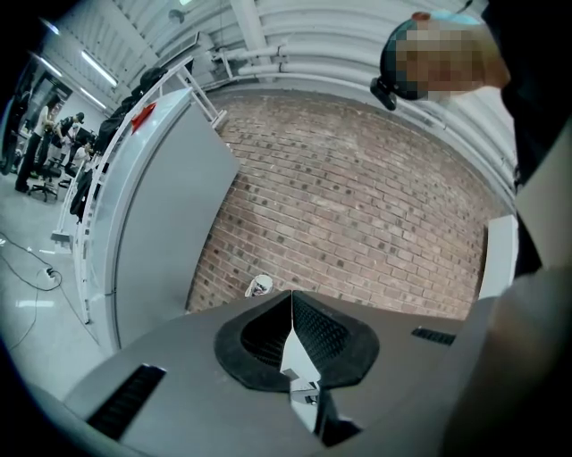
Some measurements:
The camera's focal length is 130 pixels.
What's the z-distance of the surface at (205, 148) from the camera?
50.5 cm
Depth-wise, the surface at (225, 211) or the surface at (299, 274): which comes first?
the surface at (299, 274)
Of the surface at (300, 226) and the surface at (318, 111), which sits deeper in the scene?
the surface at (318, 111)
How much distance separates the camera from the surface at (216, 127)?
101.5 cm
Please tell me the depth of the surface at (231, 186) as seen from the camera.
86.4 cm
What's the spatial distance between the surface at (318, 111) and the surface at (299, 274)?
123.2 cm
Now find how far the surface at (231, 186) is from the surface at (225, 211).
18.0 cm
